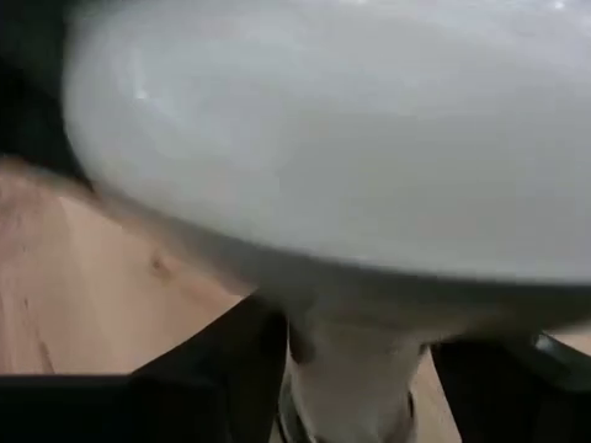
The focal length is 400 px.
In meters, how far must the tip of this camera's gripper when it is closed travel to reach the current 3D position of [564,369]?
0.056

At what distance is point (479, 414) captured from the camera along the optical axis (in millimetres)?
74

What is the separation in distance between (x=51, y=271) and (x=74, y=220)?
0.145ft

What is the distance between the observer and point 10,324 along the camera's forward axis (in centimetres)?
22.7

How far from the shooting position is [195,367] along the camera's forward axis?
6.0 centimetres

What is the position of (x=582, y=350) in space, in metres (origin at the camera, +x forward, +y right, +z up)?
(0.204, 0.156, -0.070)

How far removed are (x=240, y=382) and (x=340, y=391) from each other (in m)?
0.042

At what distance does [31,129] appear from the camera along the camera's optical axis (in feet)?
0.322

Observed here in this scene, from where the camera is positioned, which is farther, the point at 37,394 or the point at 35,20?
the point at 35,20

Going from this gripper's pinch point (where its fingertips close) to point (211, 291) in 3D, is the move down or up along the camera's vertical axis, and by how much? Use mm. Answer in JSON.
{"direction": "down", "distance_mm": 22}

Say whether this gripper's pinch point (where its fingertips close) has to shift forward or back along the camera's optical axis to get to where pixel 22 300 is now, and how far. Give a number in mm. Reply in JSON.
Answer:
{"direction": "forward", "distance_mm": 130}

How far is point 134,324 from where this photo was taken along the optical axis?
225 mm

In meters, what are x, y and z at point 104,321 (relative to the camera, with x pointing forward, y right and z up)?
(0.226, -0.106, -0.056)

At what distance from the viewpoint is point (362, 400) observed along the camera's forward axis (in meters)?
0.096

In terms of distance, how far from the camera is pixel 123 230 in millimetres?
274

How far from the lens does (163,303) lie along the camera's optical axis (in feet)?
0.767

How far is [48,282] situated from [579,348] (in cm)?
30.7

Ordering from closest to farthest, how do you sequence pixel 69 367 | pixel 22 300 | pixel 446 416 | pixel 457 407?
pixel 457 407 < pixel 446 416 < pixel 69 367 < pixel 22 300

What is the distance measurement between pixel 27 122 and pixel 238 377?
0.264ft

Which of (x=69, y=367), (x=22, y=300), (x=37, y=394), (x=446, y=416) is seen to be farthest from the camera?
(x=22, y=300)

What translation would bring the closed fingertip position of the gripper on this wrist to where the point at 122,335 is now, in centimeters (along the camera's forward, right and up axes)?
(11.2, -11.1, -4.2)

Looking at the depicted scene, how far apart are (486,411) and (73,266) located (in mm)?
253

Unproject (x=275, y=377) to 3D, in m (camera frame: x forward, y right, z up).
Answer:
(0.085, -0.004, -0.033)

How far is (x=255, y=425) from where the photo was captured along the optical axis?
7.2 cm

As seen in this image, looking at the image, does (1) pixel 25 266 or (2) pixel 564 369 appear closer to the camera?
(2) pixel 564 369

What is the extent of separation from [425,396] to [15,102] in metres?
0.196

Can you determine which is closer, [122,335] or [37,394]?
[37,394]
